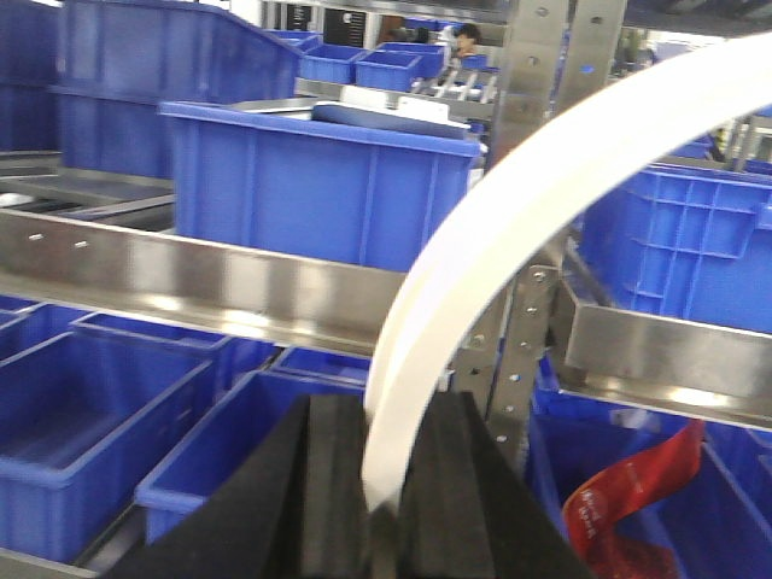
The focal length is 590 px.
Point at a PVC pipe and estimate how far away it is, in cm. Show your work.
Location: (483, 217)
Endpoints: (367, 418), (715, 45)
Apparent size = sqrt((715 - 367)^2 + (418 - 45)^2) = 510 px
True size ≈ 7.7 cm
Distance from the camera = focal length * true size / apparent size = 590 * 7.7 / 510 = 8.9 cm
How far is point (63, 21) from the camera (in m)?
1.024
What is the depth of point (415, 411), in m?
0.090
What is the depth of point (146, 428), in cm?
103.9
